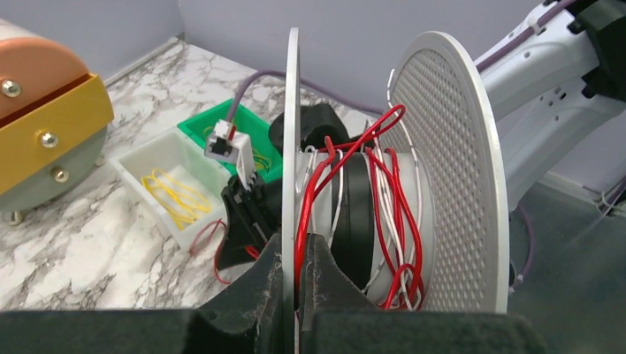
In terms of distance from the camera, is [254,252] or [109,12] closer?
[254,252]

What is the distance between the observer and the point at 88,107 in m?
0.560

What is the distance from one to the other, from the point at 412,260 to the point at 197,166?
21.37 inches

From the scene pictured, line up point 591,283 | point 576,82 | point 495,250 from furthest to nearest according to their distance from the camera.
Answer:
point 591,283, point 576,82, point 495,250

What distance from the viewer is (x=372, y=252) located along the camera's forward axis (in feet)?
0.532

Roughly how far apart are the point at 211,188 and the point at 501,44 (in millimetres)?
469

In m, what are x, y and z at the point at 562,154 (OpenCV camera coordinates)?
(0.276, -0.024, 0.417)

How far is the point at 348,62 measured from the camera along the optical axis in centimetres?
83.7

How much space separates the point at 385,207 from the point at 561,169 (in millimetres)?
765

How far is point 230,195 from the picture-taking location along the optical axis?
0.438 meters

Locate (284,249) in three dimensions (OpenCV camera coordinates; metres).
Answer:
(-0.008, 0.021, 0.109)

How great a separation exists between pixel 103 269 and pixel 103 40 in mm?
502

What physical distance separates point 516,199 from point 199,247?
45.1cm

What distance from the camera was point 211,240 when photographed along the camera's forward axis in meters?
0.595

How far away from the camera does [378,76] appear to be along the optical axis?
0.824m

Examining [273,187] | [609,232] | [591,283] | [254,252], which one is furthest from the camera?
[609,232]

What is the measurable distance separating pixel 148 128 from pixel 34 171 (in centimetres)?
24.9

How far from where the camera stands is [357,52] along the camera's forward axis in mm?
814

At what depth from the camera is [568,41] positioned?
0.317 meters

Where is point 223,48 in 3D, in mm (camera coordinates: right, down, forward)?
(-226, -322, 981)

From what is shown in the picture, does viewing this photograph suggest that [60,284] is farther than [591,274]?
No

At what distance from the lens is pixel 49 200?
611mm

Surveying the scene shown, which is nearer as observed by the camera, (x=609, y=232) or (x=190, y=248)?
(x=190, y=248)
